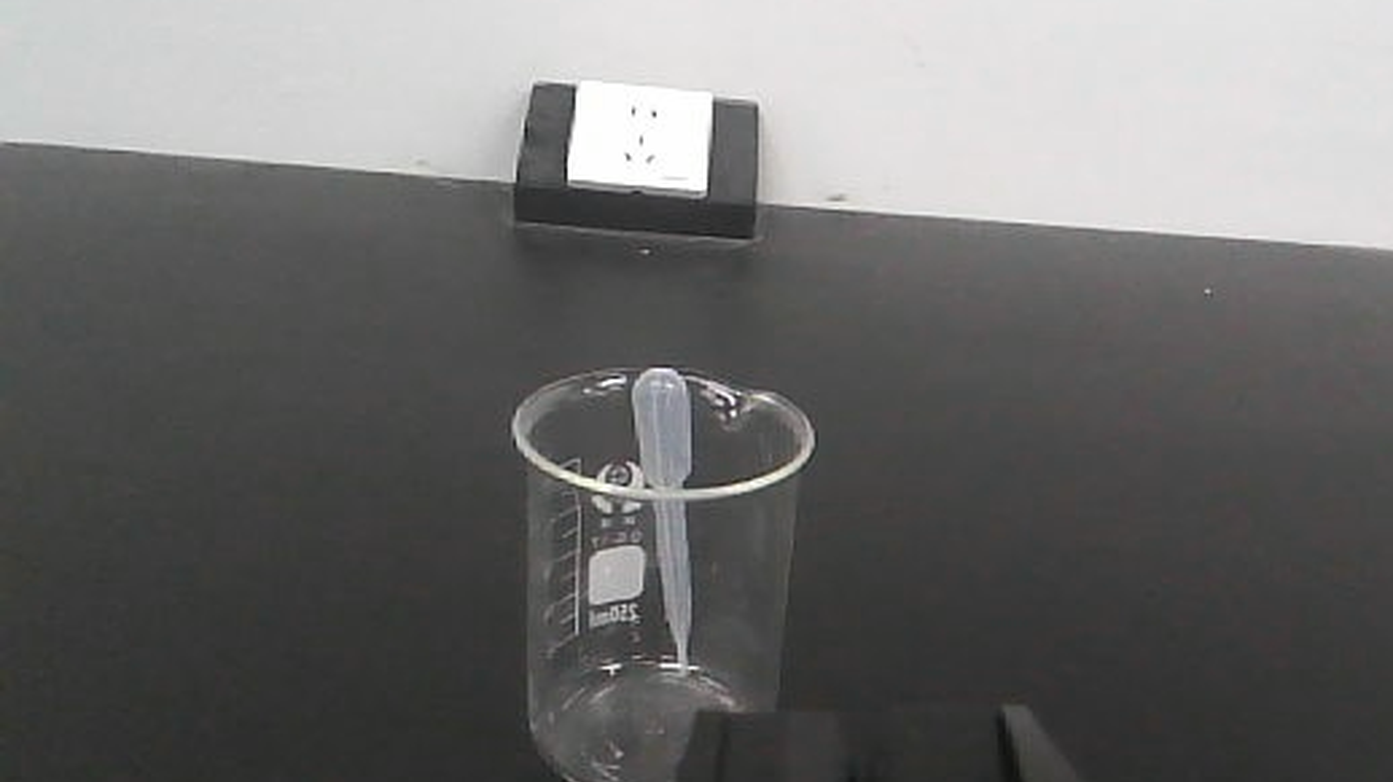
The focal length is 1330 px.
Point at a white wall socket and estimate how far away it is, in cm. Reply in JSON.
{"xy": [641, 135], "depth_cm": 83.5}
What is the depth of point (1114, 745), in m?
0.394
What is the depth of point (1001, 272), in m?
0.815
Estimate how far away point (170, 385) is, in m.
0.557
